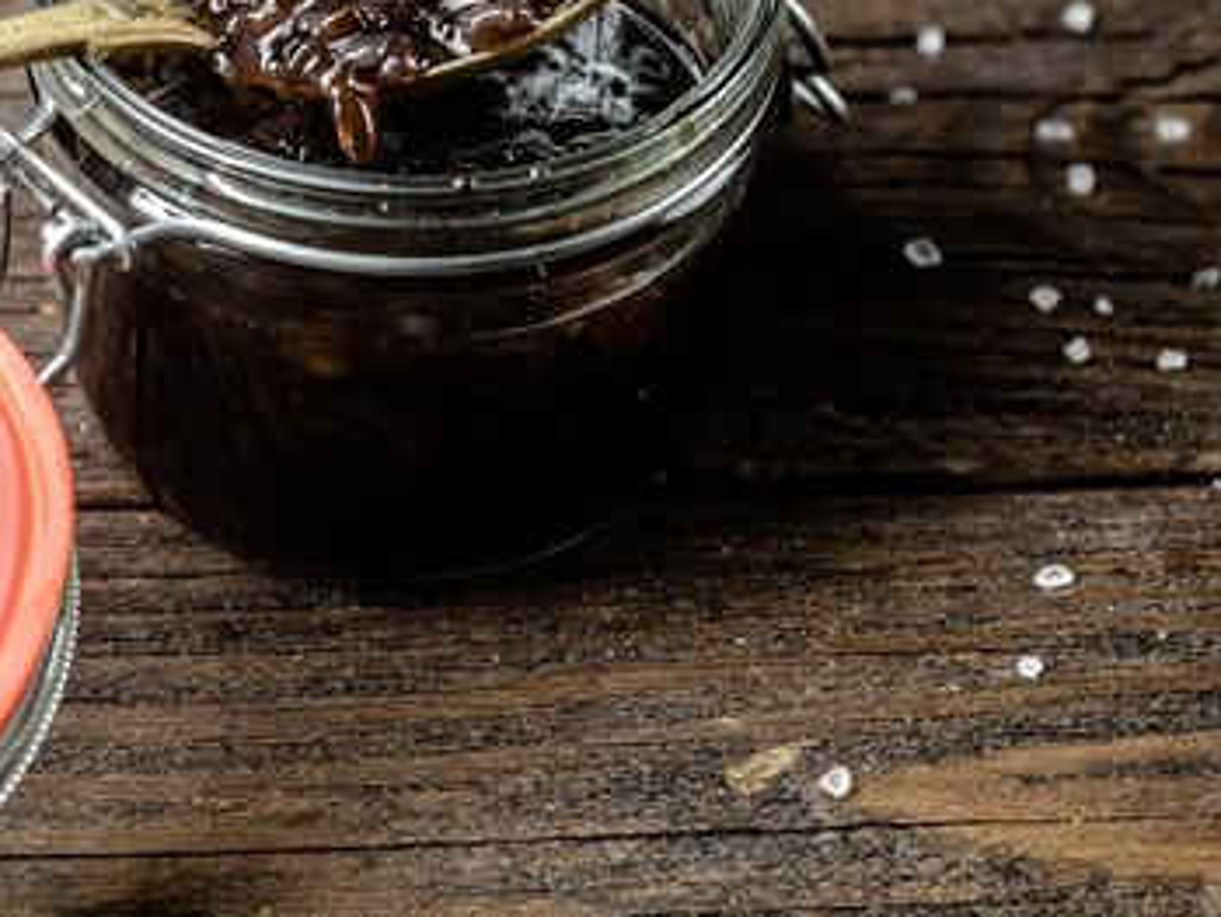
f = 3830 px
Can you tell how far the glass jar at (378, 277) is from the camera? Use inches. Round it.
I'd say 17 in.
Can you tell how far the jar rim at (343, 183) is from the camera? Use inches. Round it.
I'd say 17 in.
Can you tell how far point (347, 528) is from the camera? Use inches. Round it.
I'd say 19 in.
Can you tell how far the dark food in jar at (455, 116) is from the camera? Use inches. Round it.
I'd say 18 in.
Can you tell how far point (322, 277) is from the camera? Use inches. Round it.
I'd say 18 in.
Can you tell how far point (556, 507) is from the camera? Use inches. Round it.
I'd say 19 in.
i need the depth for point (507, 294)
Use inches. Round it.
Around 18 in.
